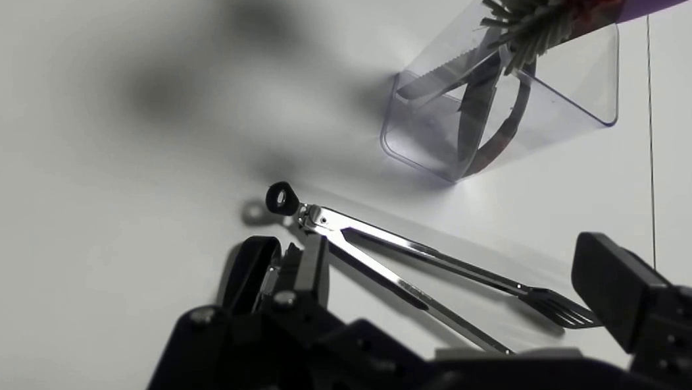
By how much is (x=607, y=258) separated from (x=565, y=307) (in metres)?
0.33

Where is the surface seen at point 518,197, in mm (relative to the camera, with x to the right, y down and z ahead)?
(182, 2, 470)

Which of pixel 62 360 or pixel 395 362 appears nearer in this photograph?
pixel 395 362

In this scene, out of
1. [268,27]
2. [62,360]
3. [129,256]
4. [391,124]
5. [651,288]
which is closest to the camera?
[651,288]

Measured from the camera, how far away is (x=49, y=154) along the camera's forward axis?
297mm

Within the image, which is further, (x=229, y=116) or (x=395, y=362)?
(x=229, y=116)

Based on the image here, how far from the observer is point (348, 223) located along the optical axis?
0.35 metres

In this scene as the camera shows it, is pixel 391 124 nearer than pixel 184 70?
No

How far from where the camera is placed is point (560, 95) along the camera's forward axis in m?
0.28

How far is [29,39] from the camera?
310 mm

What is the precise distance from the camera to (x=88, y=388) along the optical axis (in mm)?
274

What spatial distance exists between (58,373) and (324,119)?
25.7cm

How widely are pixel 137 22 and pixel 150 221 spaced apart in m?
0.15

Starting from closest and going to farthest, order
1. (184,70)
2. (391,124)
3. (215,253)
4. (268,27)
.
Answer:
(215,253), (184,70), (268,27), (391,124)

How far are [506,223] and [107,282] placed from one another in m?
0.35

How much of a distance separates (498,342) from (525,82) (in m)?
0.22

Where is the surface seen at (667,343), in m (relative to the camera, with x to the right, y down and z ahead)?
(0.066, 0.031, 0.090)

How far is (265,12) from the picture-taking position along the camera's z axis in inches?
15.53

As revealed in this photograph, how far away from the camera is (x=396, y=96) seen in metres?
0.43

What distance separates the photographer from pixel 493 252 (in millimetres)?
435

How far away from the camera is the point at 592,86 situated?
31.4cm

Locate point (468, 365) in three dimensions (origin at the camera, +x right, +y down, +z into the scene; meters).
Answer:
(0.024, 0.034, 0.088)

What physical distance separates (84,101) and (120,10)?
0.08 m
